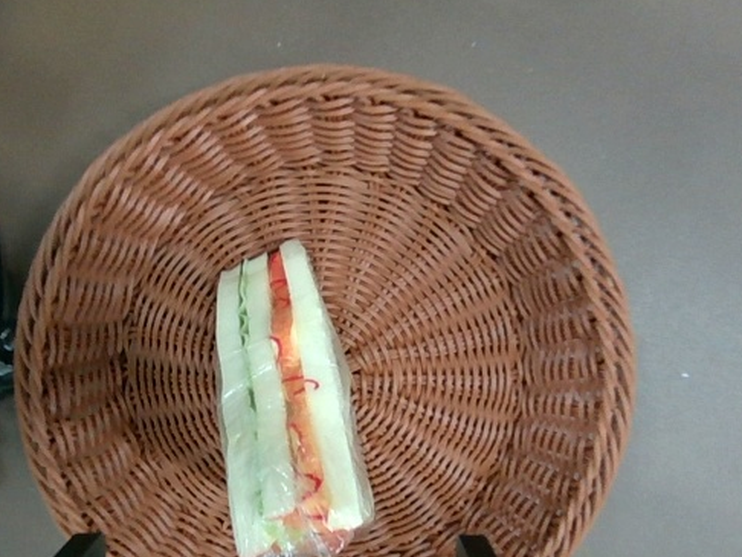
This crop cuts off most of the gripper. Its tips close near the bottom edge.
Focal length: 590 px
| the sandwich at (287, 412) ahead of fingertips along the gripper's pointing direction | 77 mm |
